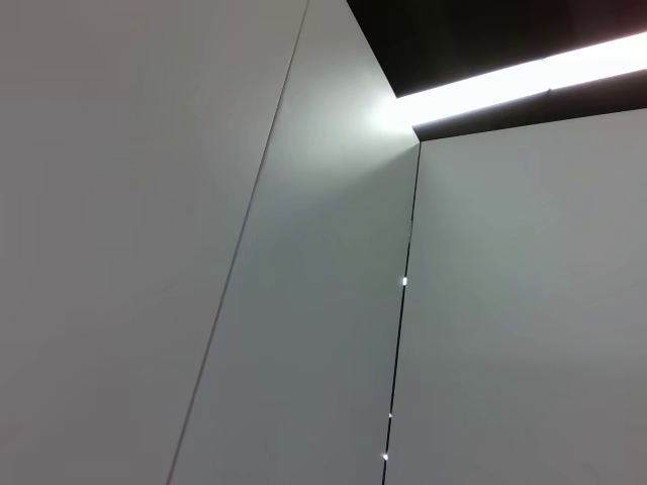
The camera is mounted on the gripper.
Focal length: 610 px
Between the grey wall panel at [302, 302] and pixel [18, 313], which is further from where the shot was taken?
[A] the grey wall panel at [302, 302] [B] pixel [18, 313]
[A]

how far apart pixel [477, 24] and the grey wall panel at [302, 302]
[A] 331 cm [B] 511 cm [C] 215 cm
[C]

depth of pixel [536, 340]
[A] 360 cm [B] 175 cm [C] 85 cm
[C]

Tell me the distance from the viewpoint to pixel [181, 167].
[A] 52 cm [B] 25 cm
[A]

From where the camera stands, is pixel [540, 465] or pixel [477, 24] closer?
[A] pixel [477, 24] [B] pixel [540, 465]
[B]

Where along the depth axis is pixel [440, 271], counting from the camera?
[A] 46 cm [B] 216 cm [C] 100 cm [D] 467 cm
[C]

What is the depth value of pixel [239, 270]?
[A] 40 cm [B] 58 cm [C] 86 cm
[B]

